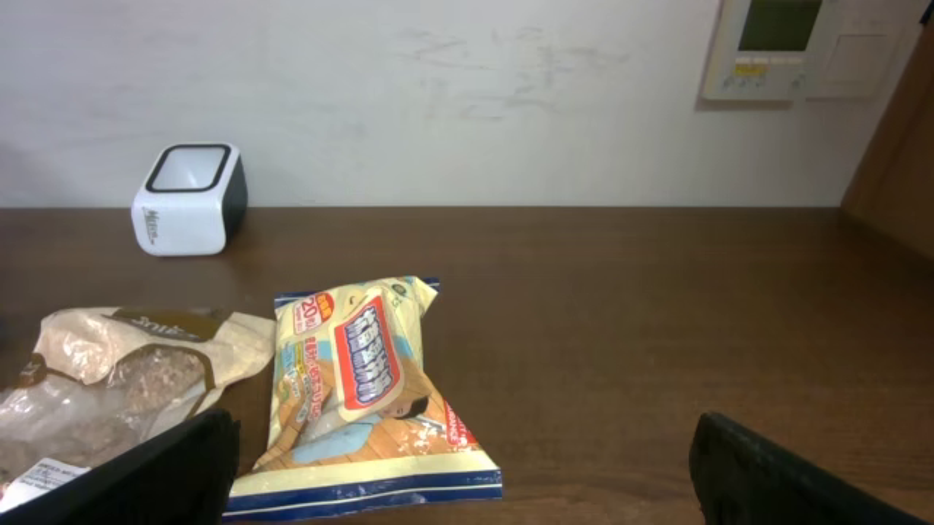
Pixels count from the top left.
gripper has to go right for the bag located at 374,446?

no

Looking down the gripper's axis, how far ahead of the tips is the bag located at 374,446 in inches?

4.0

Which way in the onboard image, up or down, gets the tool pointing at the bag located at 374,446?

down

